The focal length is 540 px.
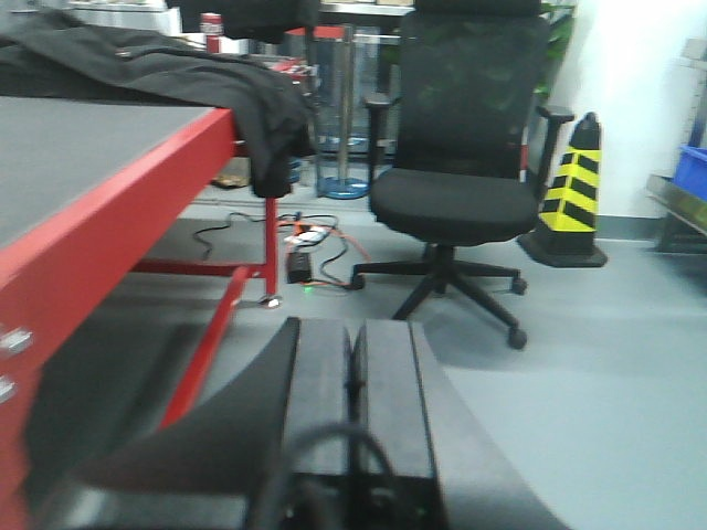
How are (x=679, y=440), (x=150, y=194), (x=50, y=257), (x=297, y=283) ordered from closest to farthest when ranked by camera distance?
(x=50, y=257), (x=150, y=194), (x=679, y=440), (x=297, y=283)

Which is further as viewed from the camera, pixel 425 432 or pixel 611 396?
pixel 611 396

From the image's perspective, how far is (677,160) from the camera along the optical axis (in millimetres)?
2322

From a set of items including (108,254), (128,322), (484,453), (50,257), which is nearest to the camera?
(484,453)

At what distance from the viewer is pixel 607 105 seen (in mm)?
2302

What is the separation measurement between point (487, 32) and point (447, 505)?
1899 millimetres

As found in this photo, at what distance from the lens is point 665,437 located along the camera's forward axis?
53.18 inches

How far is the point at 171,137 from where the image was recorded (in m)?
0.801

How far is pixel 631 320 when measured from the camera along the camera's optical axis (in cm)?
187.1

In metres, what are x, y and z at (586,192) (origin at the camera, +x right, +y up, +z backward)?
(0.975, 0.179, -2.222)

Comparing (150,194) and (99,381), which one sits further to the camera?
(99,381)

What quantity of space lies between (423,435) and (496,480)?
0.043 feet

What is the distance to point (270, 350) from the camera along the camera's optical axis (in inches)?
4.28

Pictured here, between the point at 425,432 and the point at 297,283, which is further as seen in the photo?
the point at 297,283

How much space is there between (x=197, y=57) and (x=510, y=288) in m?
1.423

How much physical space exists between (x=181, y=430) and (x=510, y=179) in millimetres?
1853

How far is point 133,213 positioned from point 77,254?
0.418 ft

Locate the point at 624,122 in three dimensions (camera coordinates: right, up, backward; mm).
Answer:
(1175, 483, -2313)

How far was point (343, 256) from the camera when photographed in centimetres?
221.0

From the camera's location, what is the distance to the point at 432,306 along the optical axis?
1.899 m

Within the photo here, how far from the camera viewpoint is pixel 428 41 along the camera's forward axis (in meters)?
1.802

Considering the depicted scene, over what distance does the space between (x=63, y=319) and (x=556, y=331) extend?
1641 millimetres

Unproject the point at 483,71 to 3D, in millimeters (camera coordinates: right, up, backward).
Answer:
(452, 542, -1791)
